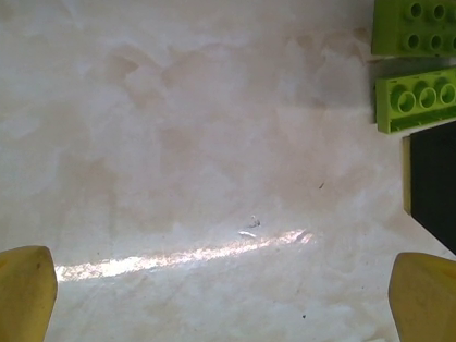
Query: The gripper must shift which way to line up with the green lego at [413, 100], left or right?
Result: right
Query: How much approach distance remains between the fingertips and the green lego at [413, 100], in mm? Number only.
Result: 157
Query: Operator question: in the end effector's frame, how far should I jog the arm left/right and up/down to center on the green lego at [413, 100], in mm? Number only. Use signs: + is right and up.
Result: 109, -29
